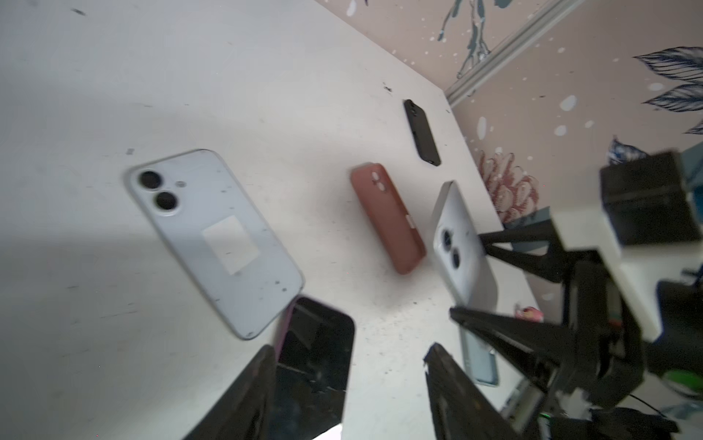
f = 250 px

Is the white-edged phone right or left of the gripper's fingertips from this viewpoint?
left
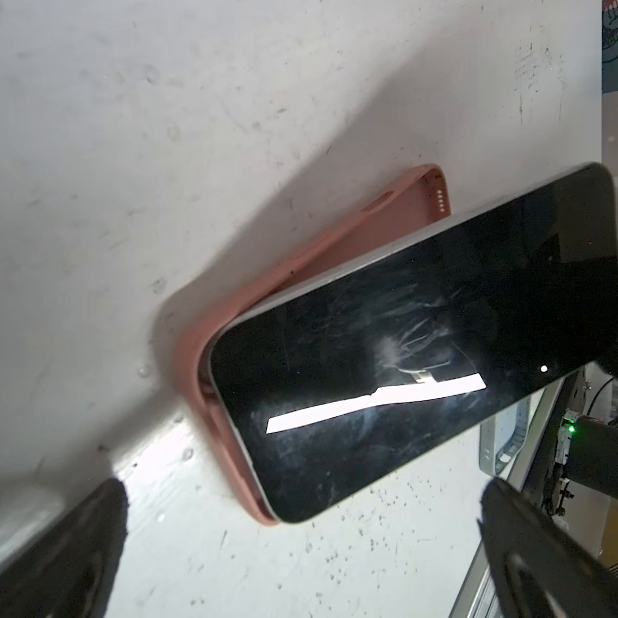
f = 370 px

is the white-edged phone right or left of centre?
right
